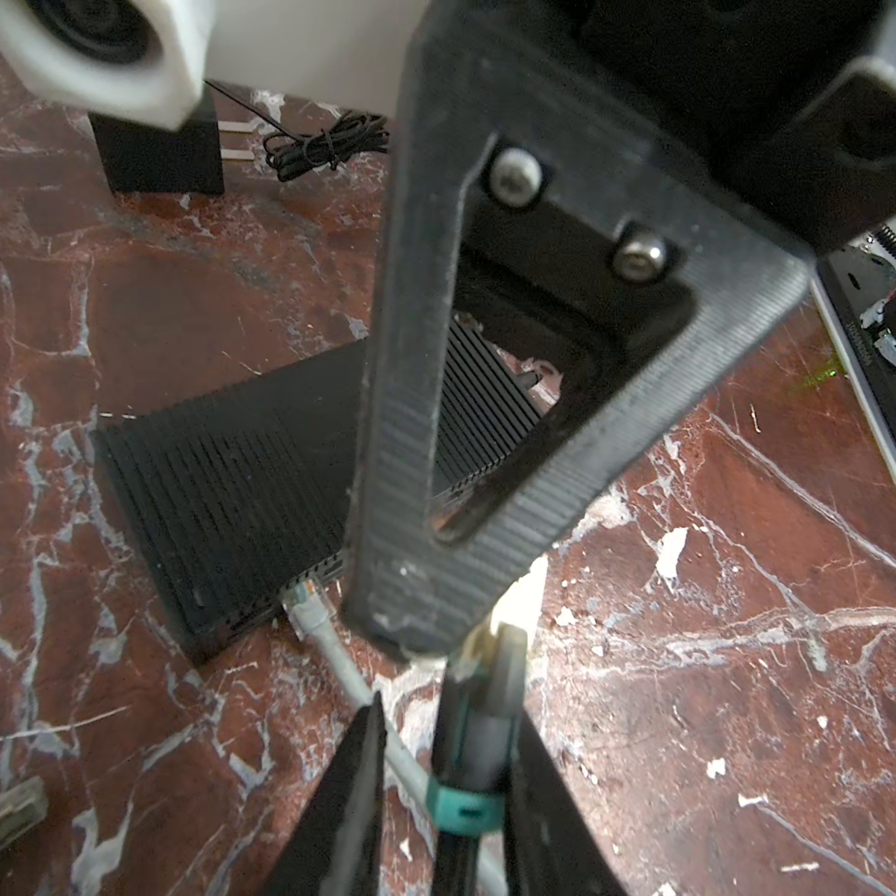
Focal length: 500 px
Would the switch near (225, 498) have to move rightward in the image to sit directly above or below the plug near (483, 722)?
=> yes
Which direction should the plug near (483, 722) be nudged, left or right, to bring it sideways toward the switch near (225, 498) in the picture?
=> left
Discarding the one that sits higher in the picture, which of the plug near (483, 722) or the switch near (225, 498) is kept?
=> the plug
